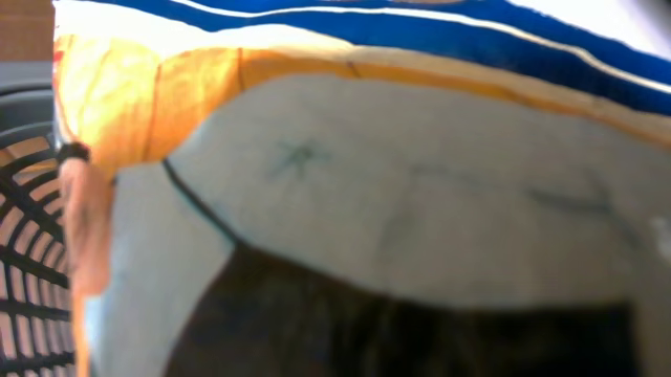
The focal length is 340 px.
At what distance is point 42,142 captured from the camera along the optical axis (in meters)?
0.22

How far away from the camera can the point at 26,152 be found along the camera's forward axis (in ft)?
0.72

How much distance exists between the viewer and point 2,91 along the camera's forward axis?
0.18 m

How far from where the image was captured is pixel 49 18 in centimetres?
27.3
